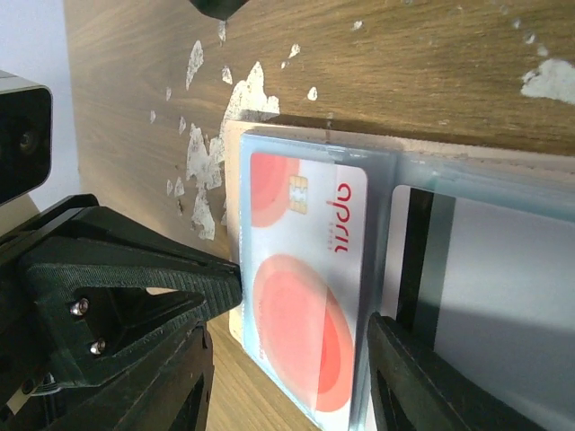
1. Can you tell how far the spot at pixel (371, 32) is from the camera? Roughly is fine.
~10 centimeters.
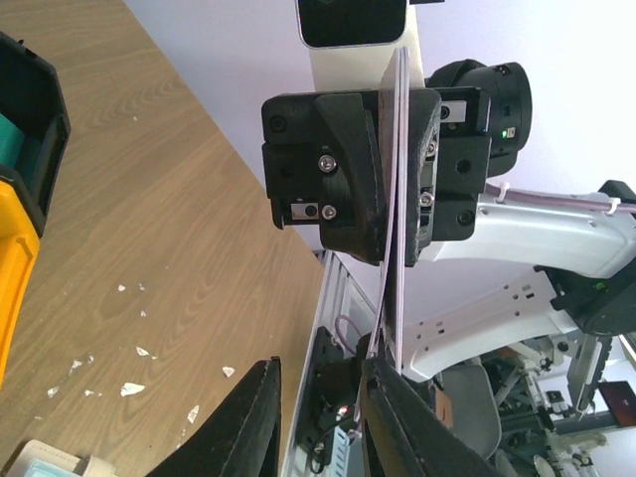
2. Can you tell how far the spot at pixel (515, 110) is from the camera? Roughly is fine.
~23 centimeters.
